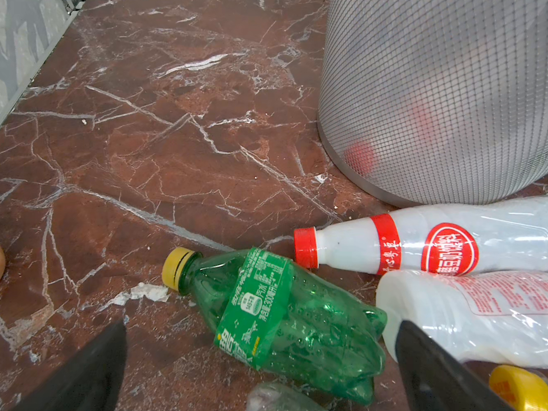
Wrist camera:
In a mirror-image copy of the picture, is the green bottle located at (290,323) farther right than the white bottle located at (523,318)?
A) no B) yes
B) yes
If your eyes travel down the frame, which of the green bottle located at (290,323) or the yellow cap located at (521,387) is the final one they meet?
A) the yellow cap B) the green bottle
A) the yellow cap
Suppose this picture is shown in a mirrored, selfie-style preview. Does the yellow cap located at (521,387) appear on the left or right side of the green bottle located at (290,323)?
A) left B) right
A) left
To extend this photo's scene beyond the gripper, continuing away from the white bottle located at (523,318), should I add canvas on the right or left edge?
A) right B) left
B) left
